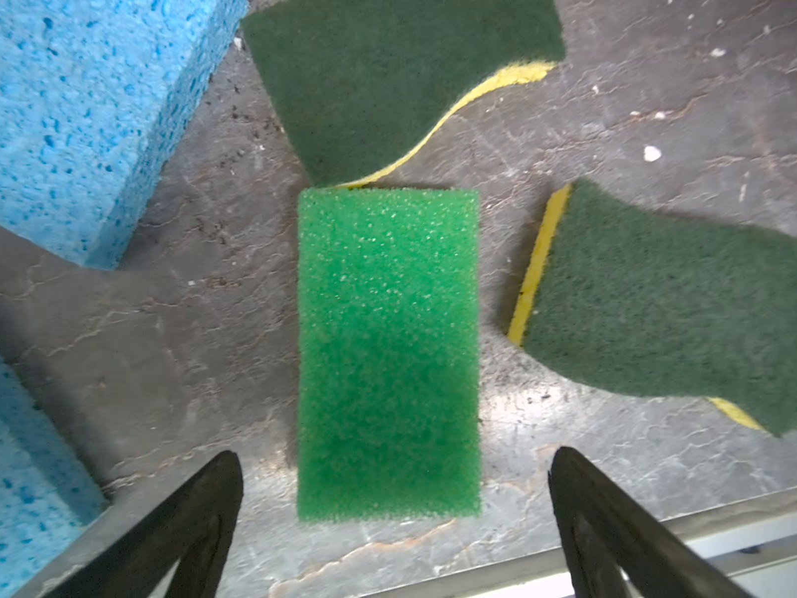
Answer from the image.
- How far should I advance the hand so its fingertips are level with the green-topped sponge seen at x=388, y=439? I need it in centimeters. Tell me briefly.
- Something like 2.2 cm.
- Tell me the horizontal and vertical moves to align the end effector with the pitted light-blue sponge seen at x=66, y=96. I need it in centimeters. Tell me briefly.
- You'd go 12.3 cm left and 9.1 cm up.
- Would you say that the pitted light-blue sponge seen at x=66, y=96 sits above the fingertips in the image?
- Yes.
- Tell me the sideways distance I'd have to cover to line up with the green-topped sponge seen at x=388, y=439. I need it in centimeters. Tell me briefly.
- Maybe 0.3 cm left.
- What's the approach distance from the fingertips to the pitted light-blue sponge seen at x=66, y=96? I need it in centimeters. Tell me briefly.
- 7.9 cm or so.
